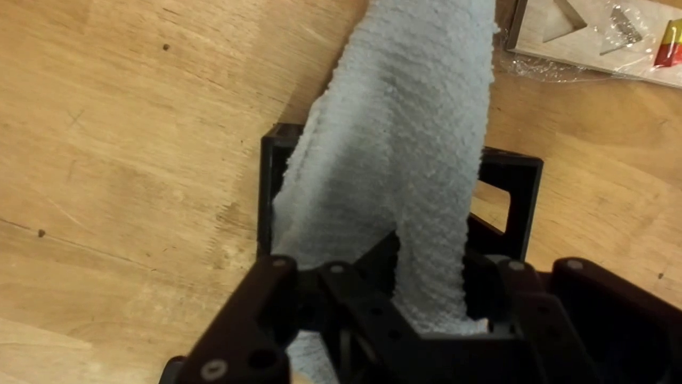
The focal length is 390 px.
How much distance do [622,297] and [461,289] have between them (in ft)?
0.159

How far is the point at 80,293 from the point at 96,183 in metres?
0.092

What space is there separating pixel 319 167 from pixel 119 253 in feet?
0.721

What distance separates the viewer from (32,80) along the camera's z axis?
0.272m

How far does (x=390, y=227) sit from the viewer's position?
0.167m

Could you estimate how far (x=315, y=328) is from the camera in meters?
0.120

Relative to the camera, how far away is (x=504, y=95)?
314mm

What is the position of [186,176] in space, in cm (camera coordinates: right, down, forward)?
(-12.0, -1.4, 30.0)

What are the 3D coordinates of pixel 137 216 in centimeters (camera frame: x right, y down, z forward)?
(-15.9, 1.7, 30.2)

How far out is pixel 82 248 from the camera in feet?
0.994

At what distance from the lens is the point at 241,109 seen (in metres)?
0.293

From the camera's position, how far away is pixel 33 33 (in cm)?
26.6

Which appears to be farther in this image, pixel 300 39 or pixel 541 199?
pixel 541 199

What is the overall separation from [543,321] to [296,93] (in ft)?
0.801

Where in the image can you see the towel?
(397, 133)

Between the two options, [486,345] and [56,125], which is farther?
[56,125]

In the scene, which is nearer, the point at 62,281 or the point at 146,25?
the point at 146,25

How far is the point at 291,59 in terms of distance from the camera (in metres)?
0.289
